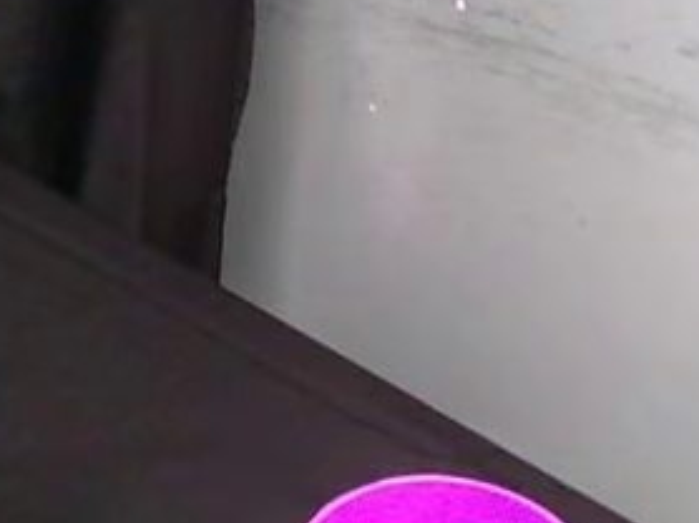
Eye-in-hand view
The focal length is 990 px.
deeper object, the point at column 438, row 516 vs the point at column 134, row 28: point at column 134, row 28
camera range to the point at column 129, row 16 (meters): 0.92
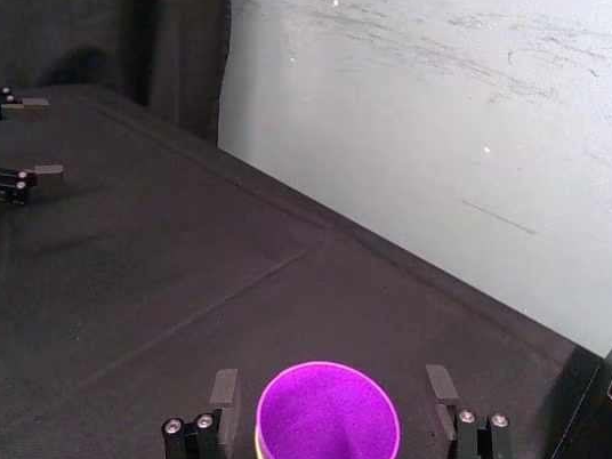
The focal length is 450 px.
deeper object, the point at column 162, row 232 vs the point at column 606, row 336: point at column 606, row 336
camera range to the point at column 300, row 359 (meters): 0.34
